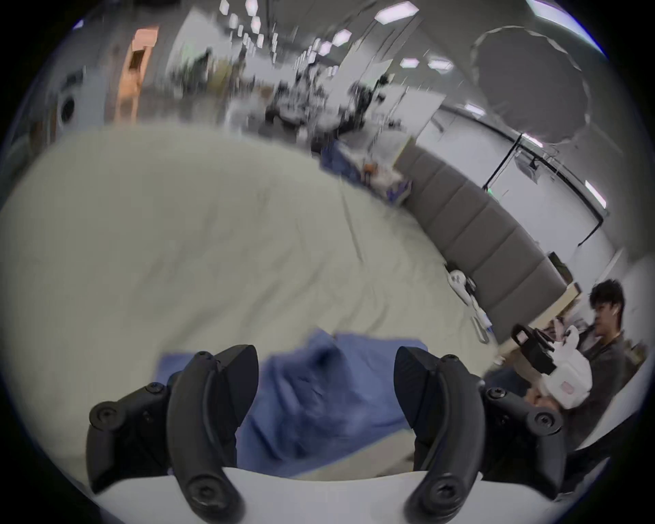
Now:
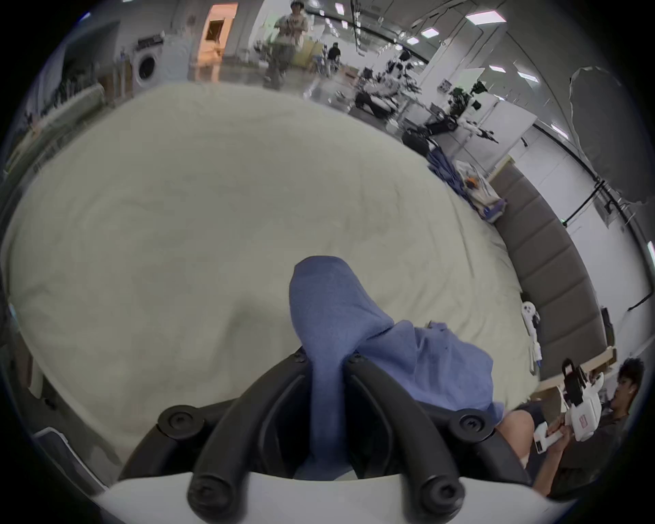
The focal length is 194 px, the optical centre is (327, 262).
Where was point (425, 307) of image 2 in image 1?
[276, 311]
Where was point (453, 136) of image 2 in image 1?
[364, 134]
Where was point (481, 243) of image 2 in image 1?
[380, 226]
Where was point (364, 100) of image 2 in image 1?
[274, 115]
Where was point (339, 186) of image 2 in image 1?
[186, 205]
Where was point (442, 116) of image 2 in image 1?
[348, 115]
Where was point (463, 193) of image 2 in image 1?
[361, 182]
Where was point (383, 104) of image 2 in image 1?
[292, 116]
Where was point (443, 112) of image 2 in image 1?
[350, 111]
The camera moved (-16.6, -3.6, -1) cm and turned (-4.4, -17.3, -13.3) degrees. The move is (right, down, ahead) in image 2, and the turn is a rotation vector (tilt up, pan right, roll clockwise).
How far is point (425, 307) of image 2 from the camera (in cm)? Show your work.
Same point in image 1: (276, 311)
Lens distortion: too large to triangulate
Depth ≈ 29.5 cm
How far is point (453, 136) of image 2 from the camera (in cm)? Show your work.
Same point in image 1: (364, 134)
Lens distortion: too large to triangulate
Depth ≈ 260.6 cm
